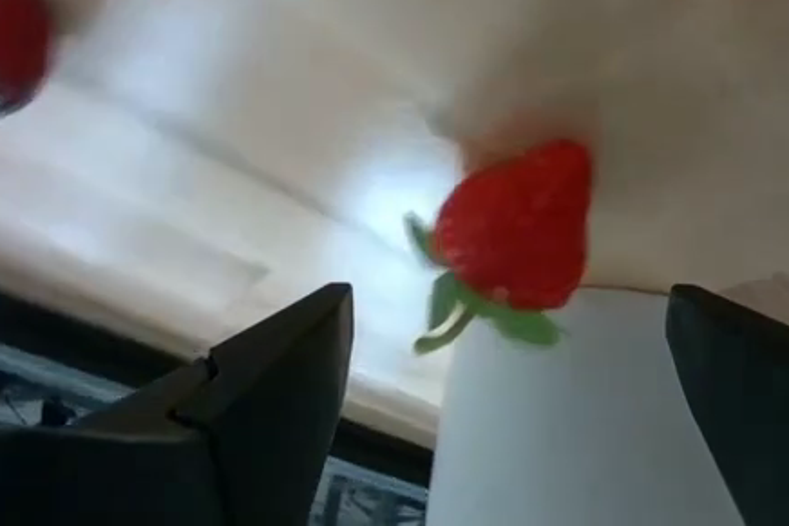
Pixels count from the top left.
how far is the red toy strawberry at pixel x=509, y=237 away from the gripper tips ~0.5 inches.
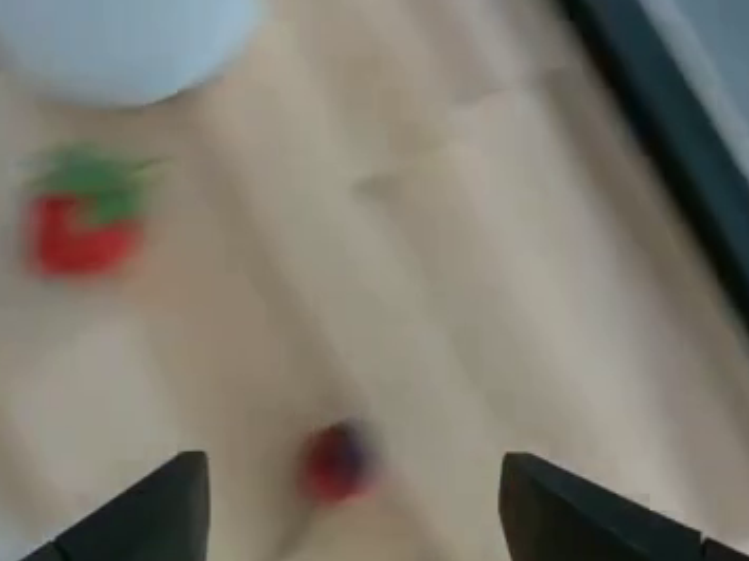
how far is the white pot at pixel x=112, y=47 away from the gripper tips ~5.9 inches.
